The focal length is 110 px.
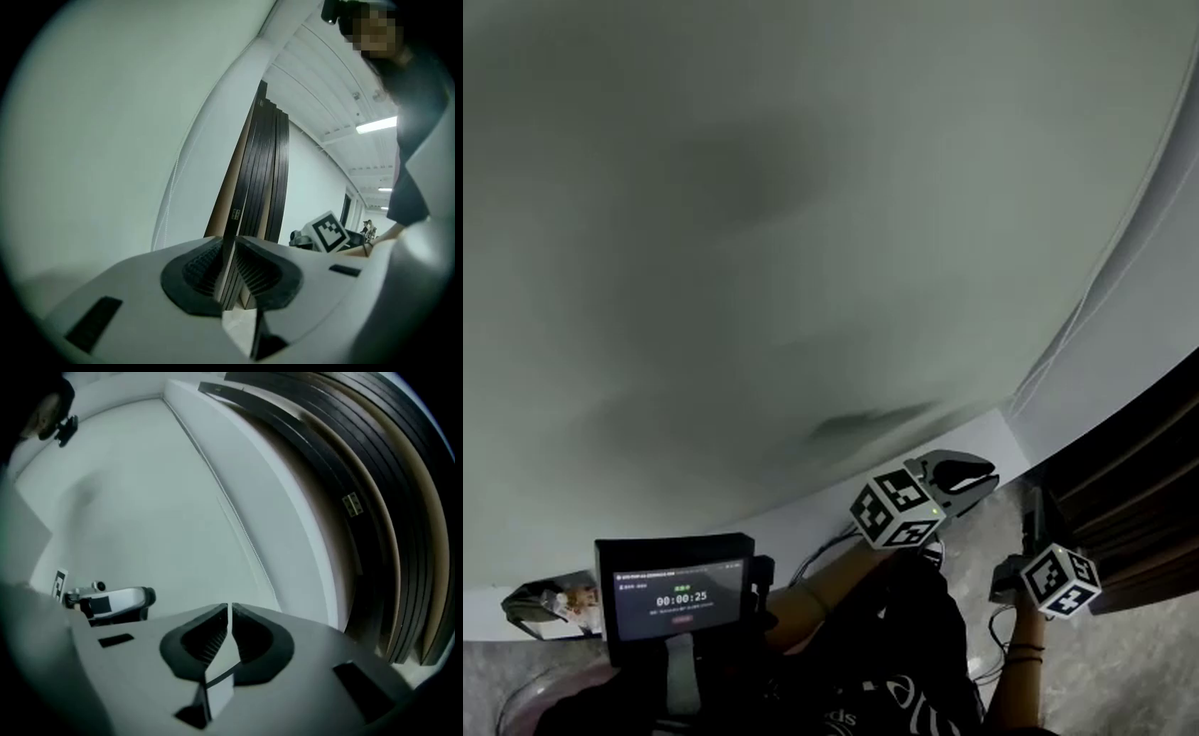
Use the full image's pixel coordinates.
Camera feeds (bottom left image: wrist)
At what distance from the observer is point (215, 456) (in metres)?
0.330

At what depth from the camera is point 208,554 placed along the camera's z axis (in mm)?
349

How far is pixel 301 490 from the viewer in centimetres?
20.9

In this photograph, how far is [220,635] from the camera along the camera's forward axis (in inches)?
3.58

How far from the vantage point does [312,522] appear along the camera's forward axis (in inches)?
8.39

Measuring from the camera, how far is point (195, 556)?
1.097 ft

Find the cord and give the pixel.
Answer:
(255,554)

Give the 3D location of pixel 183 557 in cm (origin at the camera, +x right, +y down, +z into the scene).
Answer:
(-13.8, 1.8, 32.2)

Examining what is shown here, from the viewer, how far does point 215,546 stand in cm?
35.8

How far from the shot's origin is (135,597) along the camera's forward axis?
9.7cm
